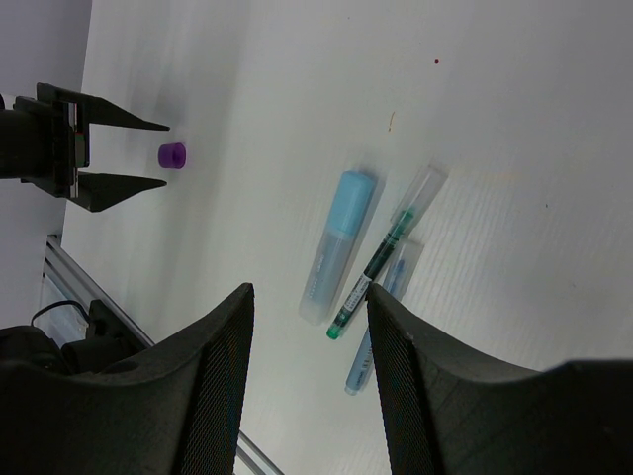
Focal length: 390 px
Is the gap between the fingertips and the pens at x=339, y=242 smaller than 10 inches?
Yes
